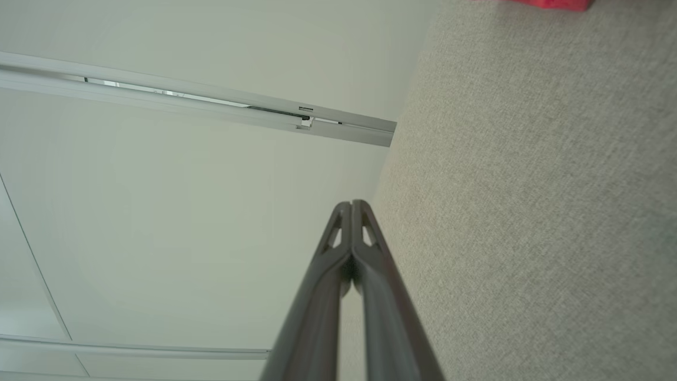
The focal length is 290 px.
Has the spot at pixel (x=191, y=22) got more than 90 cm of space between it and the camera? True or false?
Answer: false
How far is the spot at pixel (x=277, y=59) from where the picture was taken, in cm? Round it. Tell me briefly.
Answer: Looks like 67 cm.
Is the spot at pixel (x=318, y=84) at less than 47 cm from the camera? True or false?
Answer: false
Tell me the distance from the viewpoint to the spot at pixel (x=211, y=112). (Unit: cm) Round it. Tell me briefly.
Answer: About 70 cm from the camera.
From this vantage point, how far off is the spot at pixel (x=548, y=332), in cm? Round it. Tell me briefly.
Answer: Depth: 15 cm.
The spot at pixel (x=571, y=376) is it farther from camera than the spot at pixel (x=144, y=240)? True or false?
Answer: false
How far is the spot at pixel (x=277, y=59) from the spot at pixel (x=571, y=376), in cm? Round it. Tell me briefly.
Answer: Approximately 72 cm.
